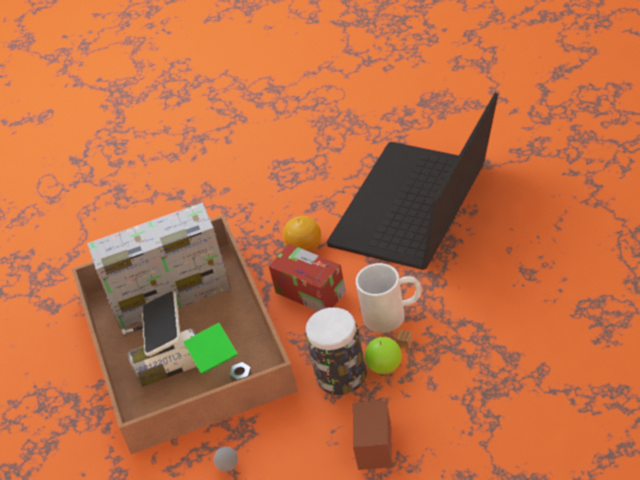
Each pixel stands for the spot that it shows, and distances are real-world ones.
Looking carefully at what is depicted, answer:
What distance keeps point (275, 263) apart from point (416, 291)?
261 millimetres

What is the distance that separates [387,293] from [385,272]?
0.066m

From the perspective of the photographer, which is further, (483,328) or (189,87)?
(189,87)

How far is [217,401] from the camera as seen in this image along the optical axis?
214.7 centimetres

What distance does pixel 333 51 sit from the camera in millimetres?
2850

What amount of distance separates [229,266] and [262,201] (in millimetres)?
180

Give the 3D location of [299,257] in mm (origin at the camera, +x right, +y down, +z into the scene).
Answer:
(-37, 31, 2319)

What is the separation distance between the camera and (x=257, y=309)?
2.343m

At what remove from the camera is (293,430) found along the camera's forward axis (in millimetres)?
2145

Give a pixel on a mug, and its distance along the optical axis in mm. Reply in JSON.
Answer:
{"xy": [383, 297], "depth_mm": 2198}

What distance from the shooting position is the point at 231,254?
245.1 centimetres

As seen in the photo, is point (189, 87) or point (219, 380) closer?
point (219, 380)

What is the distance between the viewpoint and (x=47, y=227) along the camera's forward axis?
8.493 ft

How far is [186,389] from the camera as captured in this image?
2.237 m

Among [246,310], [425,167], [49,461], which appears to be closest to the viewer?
[49,461]

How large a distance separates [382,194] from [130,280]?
0.526 m

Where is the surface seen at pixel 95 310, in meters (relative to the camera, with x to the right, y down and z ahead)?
(-0.418, 0.131, 2.403)

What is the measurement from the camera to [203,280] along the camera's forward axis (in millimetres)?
2347
